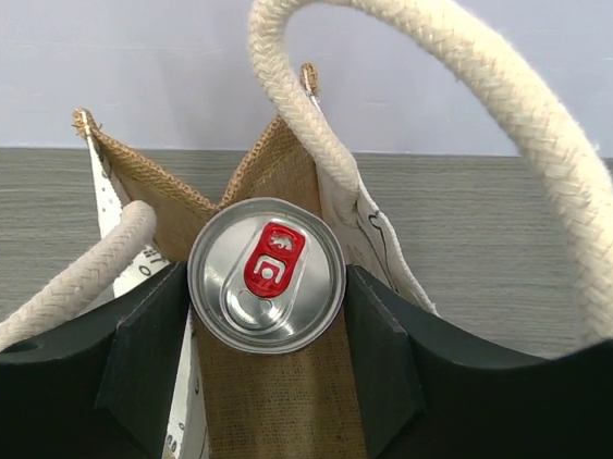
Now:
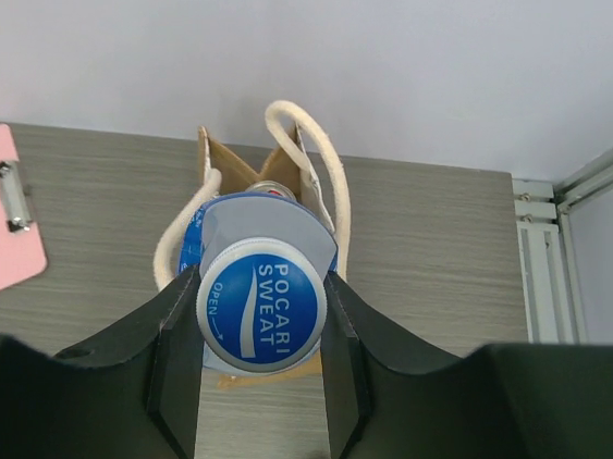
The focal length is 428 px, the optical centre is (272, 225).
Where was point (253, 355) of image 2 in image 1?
moved
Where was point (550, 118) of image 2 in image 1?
out of view
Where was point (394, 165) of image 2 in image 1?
[478, 164]
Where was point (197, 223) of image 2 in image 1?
moved
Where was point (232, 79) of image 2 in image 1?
[177, 21]
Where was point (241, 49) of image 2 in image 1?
out of view
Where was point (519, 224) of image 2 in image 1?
out of view
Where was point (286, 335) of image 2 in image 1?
moved
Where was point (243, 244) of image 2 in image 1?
moved
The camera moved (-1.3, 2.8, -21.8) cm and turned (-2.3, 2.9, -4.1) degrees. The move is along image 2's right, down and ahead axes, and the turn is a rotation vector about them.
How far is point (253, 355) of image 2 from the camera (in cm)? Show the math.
Same point in image 1: it moved, so can't triangulate
Depth ≈ 10.2 cm
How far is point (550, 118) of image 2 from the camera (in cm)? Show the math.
Same point in image 1: out of view, so can't triangulate
Depth ≈ 44.3 cm
